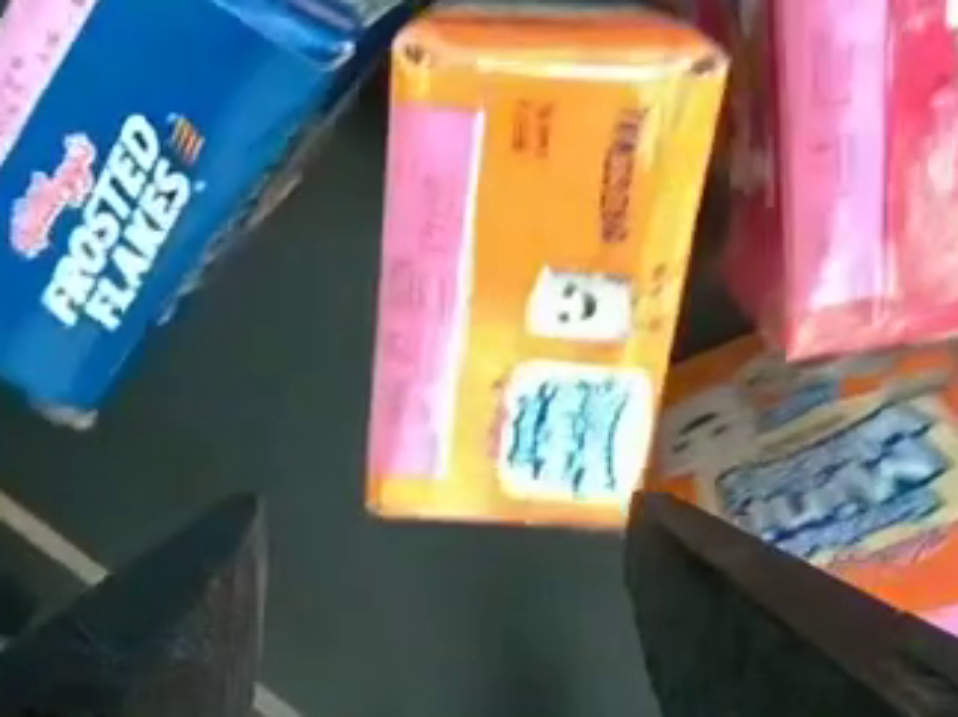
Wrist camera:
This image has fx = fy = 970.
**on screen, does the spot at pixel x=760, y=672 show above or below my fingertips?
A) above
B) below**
B)

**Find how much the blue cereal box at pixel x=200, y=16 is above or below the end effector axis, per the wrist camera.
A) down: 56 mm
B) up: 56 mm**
B)

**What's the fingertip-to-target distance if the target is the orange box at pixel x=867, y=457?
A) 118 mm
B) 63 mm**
A)

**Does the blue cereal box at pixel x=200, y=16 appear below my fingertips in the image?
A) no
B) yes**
A)

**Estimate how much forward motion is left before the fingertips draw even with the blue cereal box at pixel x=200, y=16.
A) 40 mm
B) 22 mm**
A)

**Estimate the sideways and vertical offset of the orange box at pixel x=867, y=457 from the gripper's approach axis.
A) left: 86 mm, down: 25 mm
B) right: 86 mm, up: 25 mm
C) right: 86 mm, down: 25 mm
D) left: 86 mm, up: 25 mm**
C)

